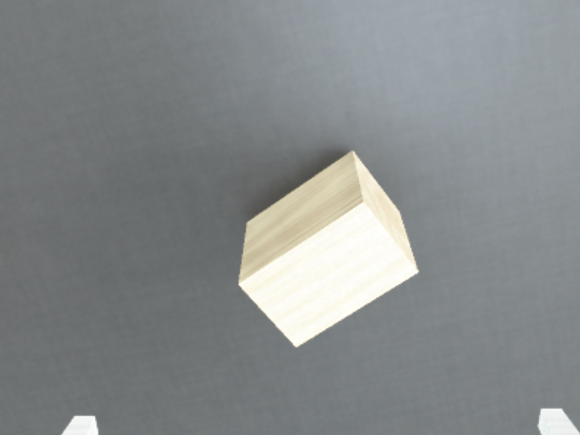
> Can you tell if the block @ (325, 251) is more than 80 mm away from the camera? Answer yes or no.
yes
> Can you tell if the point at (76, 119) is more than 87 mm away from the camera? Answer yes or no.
yes
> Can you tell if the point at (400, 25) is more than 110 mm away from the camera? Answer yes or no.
yes
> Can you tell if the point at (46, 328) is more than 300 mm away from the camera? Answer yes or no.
no
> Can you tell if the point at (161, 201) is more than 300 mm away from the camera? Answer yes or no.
no
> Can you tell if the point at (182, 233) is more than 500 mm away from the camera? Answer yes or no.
no
